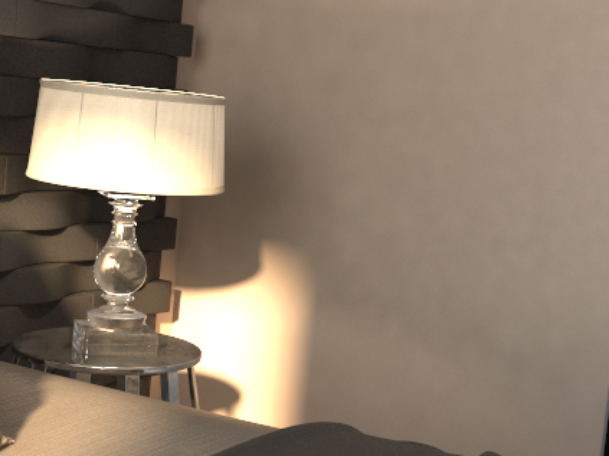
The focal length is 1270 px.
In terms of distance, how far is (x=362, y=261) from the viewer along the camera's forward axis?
3.89 m

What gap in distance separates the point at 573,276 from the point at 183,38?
1.38 metres

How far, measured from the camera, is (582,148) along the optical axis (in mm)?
3529

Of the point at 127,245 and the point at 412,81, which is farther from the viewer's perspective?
the point at 412,81

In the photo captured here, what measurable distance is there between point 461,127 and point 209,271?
3.25 ft

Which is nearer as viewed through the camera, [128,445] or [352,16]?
[128,445]

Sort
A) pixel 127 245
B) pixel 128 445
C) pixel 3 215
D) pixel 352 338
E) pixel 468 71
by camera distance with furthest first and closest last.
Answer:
pixel 352 338, pixel 468 71, pixel 3 215, pixel 127 245, pixel 128 445

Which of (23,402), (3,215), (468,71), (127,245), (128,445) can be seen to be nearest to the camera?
(128,445)

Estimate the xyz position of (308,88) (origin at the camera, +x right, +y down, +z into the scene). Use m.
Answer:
(0.02, -0.43, 3.94)

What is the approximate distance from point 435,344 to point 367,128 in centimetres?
69

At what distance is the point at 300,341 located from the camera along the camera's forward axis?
158 inches

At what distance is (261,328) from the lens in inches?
160

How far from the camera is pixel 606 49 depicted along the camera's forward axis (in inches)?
137

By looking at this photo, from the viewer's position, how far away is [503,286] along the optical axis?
367 centimetres

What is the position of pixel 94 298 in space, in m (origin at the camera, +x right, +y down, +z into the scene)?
(-0.59, 0.20, 3.69)

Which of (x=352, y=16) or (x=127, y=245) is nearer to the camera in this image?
(x=127, y=245)

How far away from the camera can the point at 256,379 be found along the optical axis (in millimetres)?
4090

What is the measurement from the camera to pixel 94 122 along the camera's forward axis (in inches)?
113

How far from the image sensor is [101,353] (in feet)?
10.0

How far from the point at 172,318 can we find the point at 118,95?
1.49 metres

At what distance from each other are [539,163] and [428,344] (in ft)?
2.13

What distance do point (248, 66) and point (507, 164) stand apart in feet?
3.02

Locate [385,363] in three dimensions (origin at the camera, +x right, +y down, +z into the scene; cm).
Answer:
(25, 41, 387)
